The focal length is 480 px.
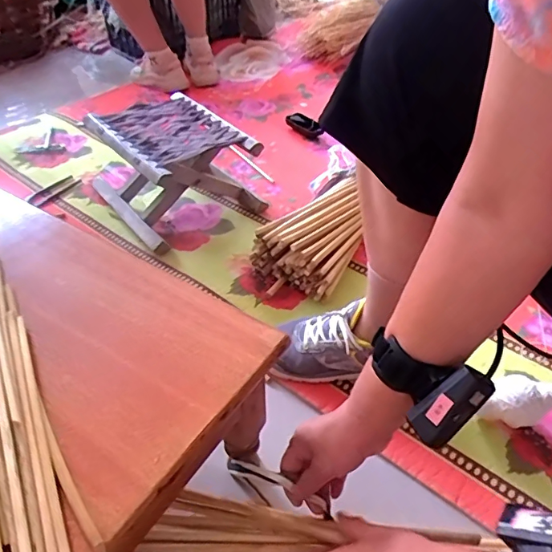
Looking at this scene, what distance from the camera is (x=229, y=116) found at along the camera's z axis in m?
1.21

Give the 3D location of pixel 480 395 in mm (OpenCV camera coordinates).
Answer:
(160, 94, 379)

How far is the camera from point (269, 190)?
101.8 cm

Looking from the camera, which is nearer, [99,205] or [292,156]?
[99,205]

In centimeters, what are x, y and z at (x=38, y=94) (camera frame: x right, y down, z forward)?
(-76.8, -58.7, 156.1)

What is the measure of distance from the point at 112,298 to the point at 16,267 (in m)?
0.12

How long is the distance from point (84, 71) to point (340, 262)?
4.578 ft

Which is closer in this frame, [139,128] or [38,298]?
[38,298]

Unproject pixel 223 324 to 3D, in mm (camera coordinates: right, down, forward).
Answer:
(-50, 46, 459)

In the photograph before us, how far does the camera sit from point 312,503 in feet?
1.57

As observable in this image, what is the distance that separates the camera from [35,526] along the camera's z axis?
30.9 cm

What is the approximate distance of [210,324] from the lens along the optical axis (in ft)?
1.51

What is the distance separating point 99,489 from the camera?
0.34 m

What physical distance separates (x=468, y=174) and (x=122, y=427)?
12.66 inches

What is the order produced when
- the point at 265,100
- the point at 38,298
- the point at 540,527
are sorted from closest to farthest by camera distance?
the point at 540,527
the point at 38,298
the point at 265,100

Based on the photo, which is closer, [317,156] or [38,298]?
[38,298]

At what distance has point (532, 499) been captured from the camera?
0.56m

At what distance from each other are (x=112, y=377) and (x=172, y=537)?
0.680 feet

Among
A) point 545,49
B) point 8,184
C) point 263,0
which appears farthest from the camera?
point 263,0

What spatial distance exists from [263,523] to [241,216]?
570 millimetres

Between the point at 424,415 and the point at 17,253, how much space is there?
44.9 cm

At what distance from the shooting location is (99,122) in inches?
33.74

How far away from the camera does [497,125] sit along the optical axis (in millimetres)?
292
